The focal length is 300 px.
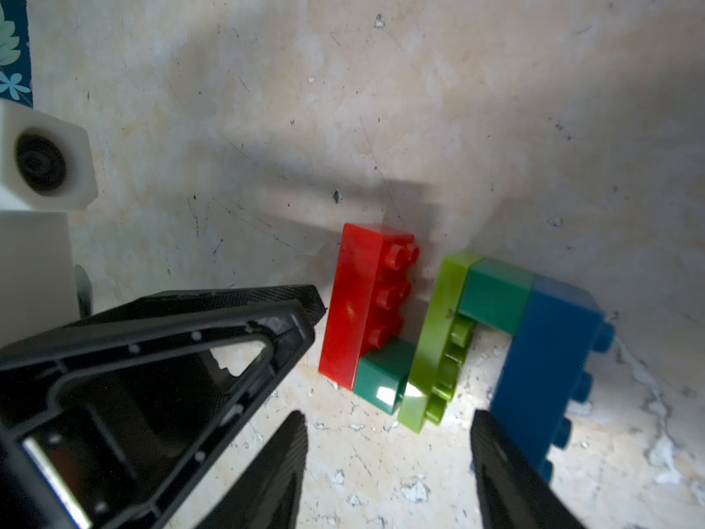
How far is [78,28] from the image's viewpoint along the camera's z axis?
12.66 inches

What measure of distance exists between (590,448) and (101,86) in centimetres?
44.3

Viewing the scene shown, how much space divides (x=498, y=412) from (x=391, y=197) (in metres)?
0.093

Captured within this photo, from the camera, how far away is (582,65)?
0.316 ft

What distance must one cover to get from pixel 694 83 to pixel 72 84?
49.4 centimetres

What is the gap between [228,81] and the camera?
20.1 cm

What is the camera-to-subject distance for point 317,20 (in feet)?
0.516

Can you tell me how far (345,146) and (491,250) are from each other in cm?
8.7

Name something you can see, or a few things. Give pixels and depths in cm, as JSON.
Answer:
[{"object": "blue brick", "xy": [538, 366], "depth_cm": 8.4}, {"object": "small dark-green brick", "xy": [381, 371], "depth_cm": 11.6}, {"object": "lime brick", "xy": [435, 333], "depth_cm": 10.2}, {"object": "red brick", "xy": [354, 297], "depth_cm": 12.0}]

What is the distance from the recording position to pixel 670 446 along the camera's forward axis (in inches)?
3.62

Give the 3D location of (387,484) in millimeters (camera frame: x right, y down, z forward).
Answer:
(19, 107, 156)

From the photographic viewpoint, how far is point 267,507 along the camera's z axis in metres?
0.070

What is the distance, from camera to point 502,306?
0.090 meters

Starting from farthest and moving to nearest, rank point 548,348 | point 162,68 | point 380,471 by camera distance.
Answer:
point 162,68 > point 380,471 > point 548,348

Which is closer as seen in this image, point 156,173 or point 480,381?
point 480,381

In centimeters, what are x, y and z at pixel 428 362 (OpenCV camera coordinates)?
(2.8, 3.2, 10.4)

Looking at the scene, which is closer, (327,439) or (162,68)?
(327,439)

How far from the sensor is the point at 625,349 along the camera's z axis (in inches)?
3.80
